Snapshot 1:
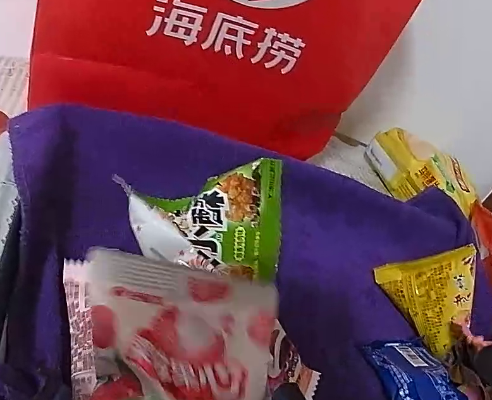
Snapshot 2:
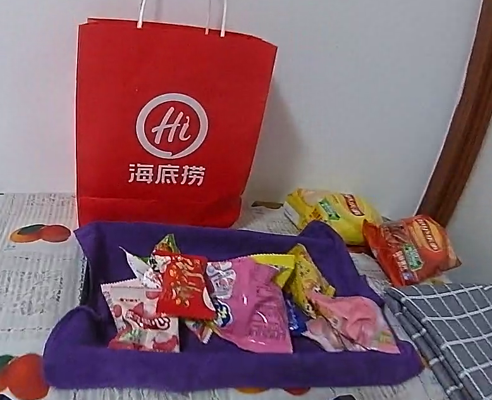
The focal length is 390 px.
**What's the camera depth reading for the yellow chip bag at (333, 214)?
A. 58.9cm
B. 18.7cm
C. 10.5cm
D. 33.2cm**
A.

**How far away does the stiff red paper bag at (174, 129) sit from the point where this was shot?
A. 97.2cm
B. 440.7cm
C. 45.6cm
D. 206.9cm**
C.

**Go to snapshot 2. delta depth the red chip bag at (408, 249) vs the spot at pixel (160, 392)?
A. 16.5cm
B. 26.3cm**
B.

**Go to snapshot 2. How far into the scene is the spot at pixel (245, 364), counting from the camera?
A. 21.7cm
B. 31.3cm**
B.

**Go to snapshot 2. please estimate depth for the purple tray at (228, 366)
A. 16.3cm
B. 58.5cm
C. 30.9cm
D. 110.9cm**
C.

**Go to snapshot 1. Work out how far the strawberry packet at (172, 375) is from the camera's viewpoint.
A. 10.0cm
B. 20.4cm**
A.

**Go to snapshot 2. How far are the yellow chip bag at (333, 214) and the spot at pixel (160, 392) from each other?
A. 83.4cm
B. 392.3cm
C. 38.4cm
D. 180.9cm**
C.

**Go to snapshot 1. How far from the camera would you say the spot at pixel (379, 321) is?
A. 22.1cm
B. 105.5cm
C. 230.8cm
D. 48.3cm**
A.

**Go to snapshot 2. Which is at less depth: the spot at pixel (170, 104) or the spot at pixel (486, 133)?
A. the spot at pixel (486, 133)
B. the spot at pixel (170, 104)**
B.

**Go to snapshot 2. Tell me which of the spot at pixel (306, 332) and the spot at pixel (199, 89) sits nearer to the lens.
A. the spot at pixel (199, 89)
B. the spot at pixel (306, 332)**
B.

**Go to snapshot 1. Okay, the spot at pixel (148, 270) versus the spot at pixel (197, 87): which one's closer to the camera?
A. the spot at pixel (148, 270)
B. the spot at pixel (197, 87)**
A.

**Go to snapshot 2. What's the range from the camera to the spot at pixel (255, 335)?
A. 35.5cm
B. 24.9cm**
A.

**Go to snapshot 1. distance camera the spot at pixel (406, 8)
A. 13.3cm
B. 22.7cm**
B.

